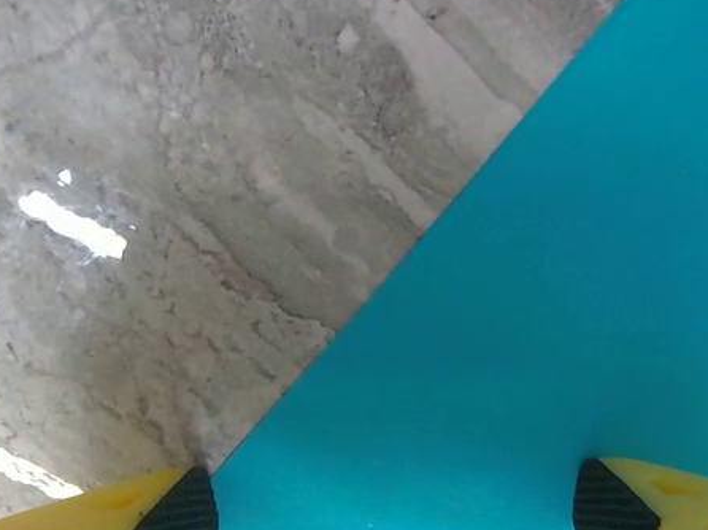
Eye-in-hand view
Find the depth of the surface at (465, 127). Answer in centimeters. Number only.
7.4
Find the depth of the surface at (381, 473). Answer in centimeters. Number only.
9.2
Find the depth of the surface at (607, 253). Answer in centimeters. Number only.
7.9
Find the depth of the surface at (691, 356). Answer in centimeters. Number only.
8.4
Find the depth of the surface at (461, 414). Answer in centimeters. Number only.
8.8
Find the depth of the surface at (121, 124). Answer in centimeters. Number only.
7.6
